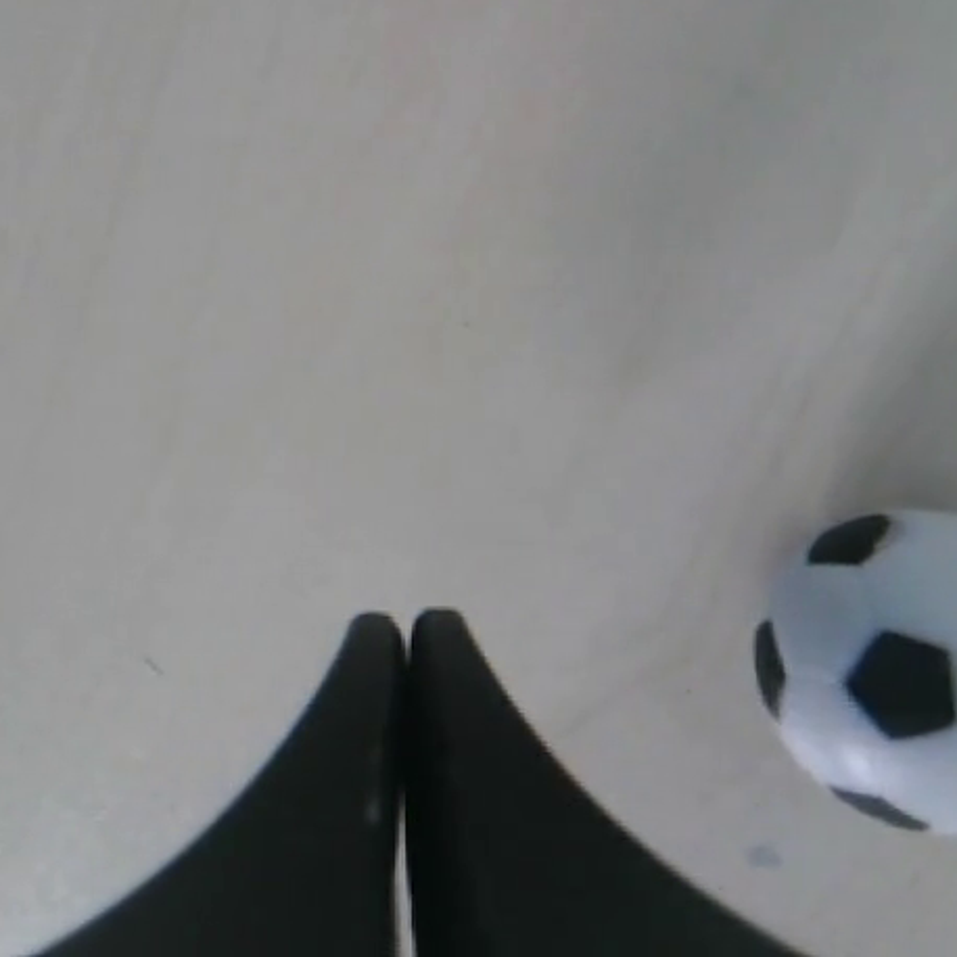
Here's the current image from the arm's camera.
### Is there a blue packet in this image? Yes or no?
No

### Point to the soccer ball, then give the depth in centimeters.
x=928, y=673, 10.3 cm

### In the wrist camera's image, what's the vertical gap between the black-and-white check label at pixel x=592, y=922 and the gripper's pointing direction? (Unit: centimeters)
Can't see any black-and-white check label

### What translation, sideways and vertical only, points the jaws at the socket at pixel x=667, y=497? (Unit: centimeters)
Socket not found

